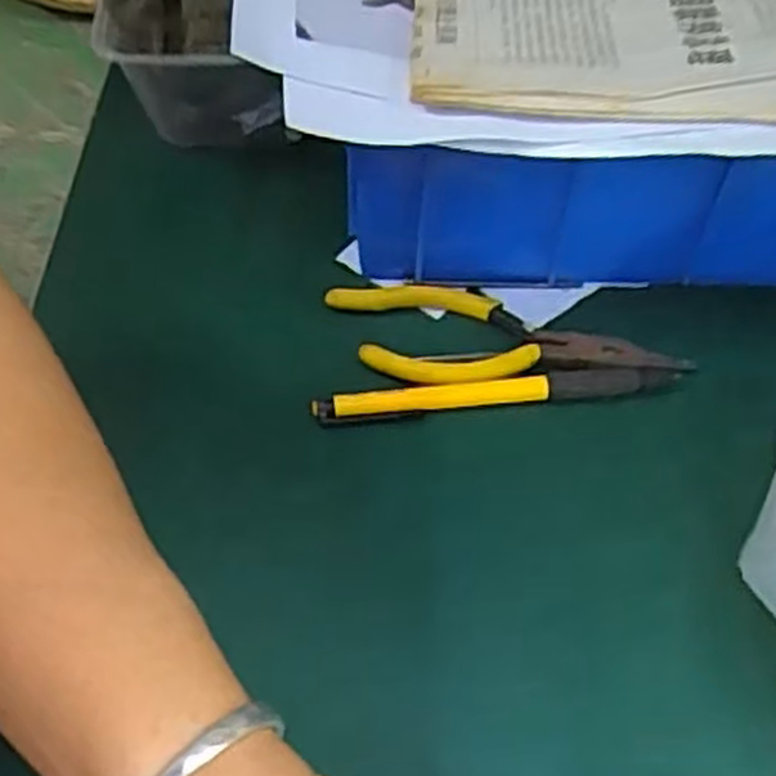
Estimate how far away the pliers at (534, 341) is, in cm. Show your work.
Edges: (363, 364), (695, 364)
Actual size across the line of sight ≈ 13.1 cm
Apparent size = 695 − 363 = 332 px
Focal length ≈ 970 px
Depth = focal length × actual size / apparent size = 970 × 13.1 / 332 = 38.3 cm
